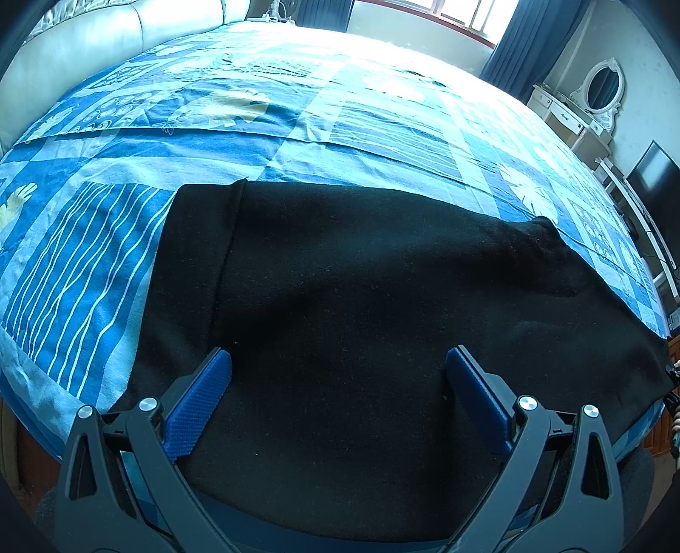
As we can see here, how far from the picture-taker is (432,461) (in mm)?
88

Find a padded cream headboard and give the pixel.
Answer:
(85, 42)

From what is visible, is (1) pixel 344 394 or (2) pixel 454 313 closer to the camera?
(1) pixel 344 394

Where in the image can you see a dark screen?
[654, 178]

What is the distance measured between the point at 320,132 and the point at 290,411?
0.25 meters

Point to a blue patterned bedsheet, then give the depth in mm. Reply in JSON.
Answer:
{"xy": [297, 127], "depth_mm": 236}

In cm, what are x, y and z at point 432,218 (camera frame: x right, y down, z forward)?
(5.5, -3.4, 14.7)

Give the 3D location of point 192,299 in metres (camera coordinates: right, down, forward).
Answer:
(-0.069, 0.011, 0.110)

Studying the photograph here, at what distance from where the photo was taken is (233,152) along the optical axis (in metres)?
0.20

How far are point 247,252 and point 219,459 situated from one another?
0.10 m

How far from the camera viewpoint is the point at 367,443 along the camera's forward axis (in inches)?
3.57

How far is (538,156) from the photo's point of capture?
429 millimetres

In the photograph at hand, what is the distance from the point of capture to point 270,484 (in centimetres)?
7.6

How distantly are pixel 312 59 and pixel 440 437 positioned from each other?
0.66 m

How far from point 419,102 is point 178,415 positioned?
501 mm

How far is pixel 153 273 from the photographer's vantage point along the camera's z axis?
0.11 metres

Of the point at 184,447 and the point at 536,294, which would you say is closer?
the point at 184,447

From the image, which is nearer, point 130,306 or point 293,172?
point 130,306

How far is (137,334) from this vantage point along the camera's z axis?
107 millimetres

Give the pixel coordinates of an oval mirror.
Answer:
(595, 98)

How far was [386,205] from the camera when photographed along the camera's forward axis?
0.14 meters
